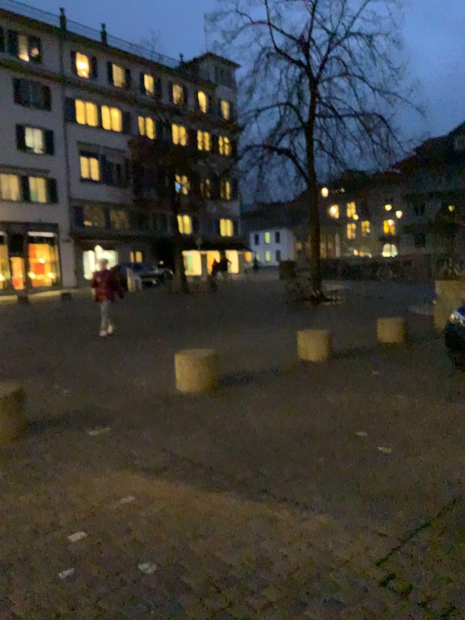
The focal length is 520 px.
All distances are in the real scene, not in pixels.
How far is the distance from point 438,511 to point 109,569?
1.79m

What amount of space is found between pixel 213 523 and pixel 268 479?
71cm

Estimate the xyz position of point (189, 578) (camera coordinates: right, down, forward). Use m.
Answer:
(-0.19, 1.20, 2.27)

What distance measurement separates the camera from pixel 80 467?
3.63 meters

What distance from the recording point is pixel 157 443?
13.6 feet

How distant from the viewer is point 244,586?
222 centimetres

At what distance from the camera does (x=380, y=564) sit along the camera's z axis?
2.39 m

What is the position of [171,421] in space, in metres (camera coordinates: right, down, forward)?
(-0.54, 1.08, 4.73)

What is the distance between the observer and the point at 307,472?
353 centimetres

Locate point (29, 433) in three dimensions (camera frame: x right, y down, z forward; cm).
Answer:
(-170, 110, 438)

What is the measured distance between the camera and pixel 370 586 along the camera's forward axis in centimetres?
223

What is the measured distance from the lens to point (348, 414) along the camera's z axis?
16.0ft

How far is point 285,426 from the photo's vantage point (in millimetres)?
4570

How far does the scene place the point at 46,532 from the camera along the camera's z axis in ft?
8.94
